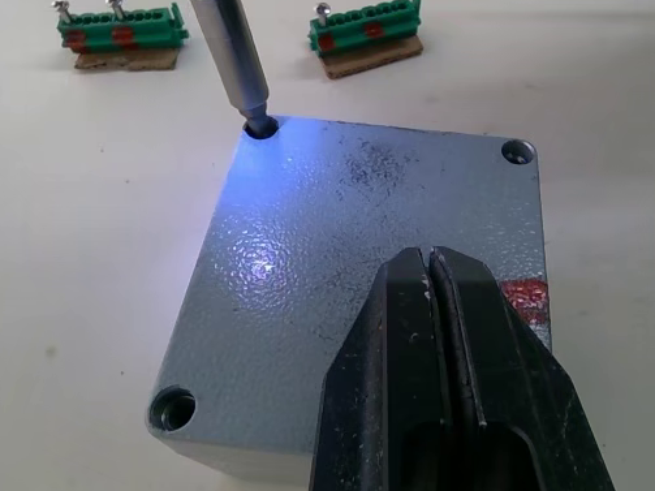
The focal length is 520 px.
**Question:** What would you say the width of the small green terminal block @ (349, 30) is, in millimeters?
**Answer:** 14

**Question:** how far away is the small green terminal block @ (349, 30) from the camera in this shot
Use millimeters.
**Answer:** 205

